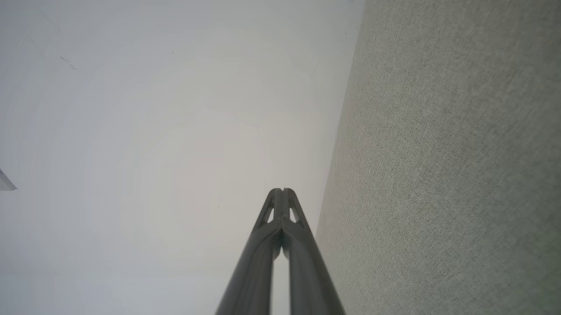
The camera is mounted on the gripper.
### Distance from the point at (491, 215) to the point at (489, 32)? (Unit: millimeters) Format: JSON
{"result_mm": 100}

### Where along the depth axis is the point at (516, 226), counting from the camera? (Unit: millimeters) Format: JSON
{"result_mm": 100}

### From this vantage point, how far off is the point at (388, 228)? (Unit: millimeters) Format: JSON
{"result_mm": 209}

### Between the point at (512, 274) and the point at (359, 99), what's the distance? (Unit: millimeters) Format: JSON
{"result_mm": 230}

